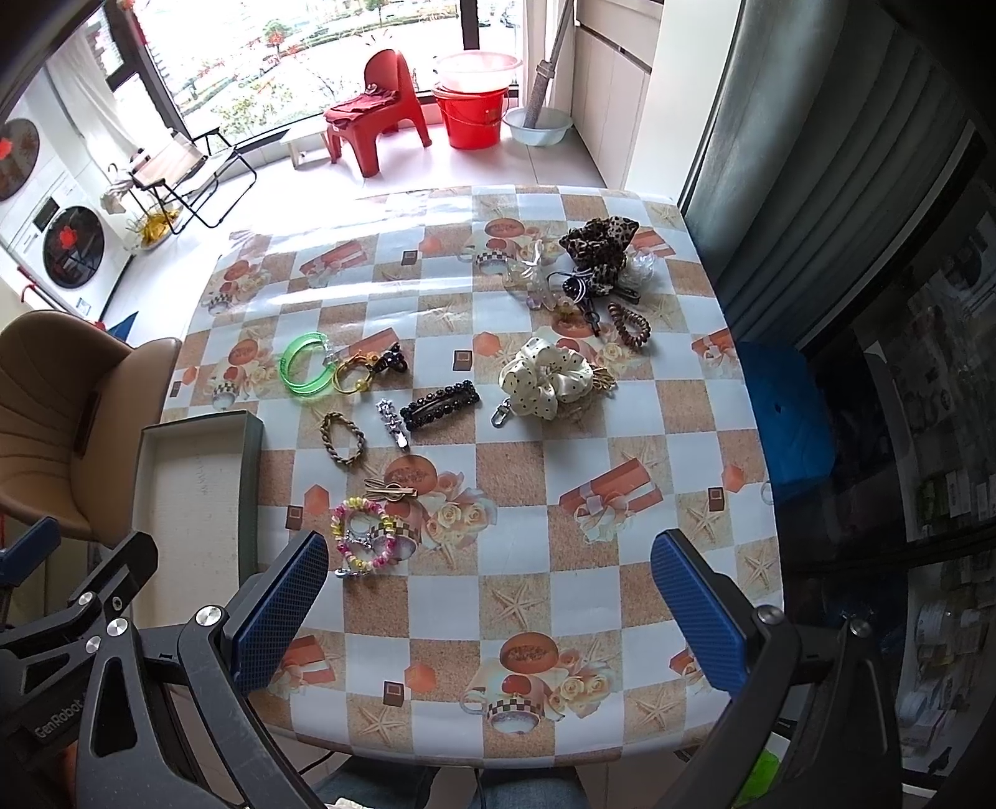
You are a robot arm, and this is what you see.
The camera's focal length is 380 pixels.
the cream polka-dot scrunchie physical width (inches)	2.6
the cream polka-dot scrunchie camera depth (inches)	14.6
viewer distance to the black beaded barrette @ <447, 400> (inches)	15.4
